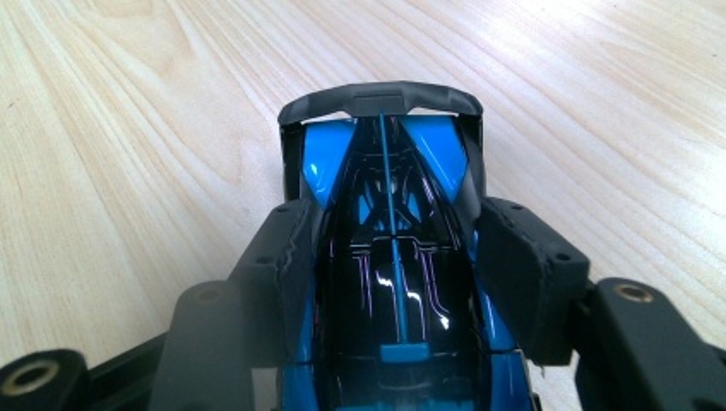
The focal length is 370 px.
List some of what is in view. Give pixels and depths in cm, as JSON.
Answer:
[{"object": "car", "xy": [389, 172], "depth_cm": 10.1}]

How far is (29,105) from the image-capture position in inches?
7.00

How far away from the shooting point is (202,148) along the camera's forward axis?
0.529 ft

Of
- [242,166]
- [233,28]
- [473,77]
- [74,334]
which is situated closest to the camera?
[74,334]

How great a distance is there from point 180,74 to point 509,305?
0.600 ft

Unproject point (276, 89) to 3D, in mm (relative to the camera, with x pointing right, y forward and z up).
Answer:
(-41, 177, 55)

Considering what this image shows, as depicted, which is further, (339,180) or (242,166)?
(242,166)

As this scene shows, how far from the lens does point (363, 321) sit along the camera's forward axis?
0.277 feet

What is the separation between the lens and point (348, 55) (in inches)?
7.35

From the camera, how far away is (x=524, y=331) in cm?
7.3

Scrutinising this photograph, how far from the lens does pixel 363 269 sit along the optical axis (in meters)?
0.09

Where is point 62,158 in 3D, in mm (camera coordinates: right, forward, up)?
(-131, 161, 20)

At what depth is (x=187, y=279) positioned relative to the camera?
5.23 inches

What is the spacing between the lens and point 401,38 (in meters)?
0.19

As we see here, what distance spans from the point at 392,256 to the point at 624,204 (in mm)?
108

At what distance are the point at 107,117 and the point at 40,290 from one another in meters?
0.08

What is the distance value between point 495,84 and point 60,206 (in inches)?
7.66

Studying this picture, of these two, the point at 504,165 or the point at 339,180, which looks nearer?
the point at 339,180
